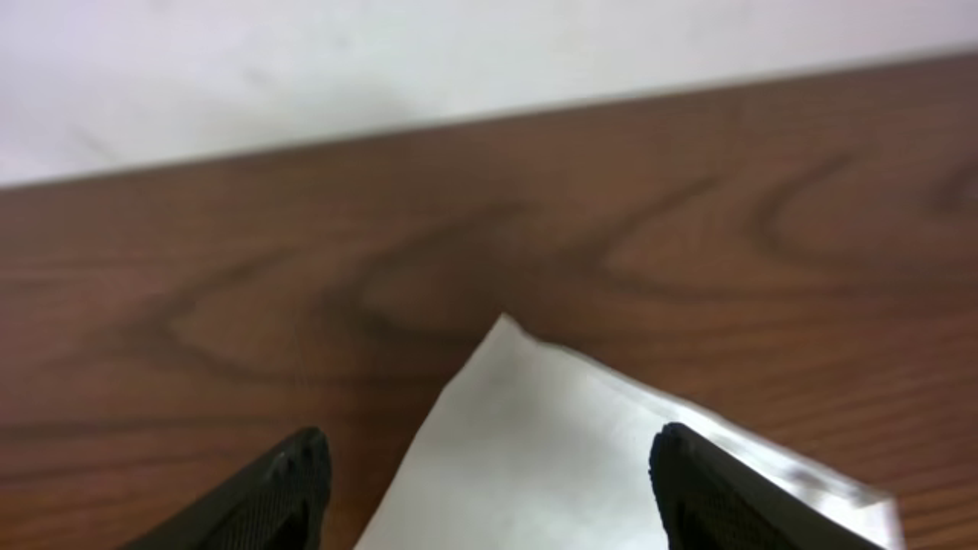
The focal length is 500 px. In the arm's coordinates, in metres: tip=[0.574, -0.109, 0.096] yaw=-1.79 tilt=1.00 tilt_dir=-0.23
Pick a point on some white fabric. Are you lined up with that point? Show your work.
White fabric: pixel (524, 471)
Where the gripper would land if it went straight down: (483, 509)
Gap right in the image ≈ 0.015 m
Gap up in the image ≈ 0.012 m
Image right, in the arm's axes = (cos(yaw), sin(yaw)) = (cos(-1.79), sin(-1.79)) = (-0.217, -0.976)
Image up, in the arm's axes = (-sin(yaw), cos(yaw)) = (0.976, -0.217)
Move = gap right × image right + gap up × image up = 0.015 × (-0.217, -0.976) + 0.012 × (0.976, -0.217) = (0.008, -0.017) m
New position = tip + move = (0.574, -0.109) + (0.008, -0.017) = (0.582, -0.126) m
Length of the move = √(0.008² + (-0.017)²) = 0.019 m
Lined up (within 0.02 m)? 0.019 < 0.02, so yes
